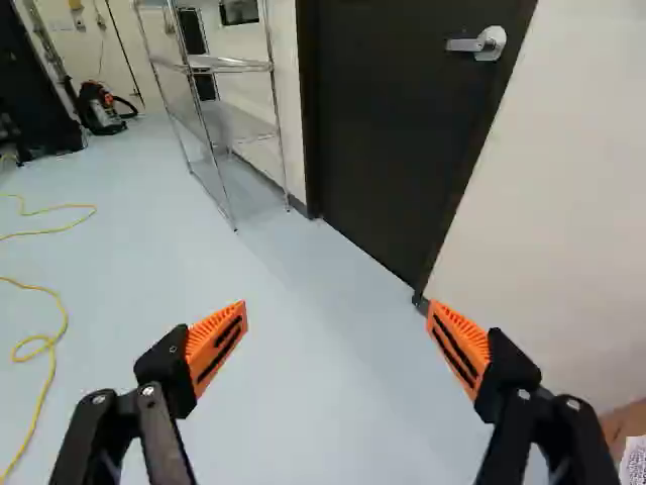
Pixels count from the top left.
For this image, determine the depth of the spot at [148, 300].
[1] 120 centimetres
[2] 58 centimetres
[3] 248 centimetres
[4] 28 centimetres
1
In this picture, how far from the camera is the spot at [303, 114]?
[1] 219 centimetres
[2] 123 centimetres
2
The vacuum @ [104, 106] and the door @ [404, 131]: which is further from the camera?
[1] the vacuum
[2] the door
1
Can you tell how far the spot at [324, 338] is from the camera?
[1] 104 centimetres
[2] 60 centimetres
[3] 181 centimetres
1
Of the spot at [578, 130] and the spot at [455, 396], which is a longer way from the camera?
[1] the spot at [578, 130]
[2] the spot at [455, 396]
2
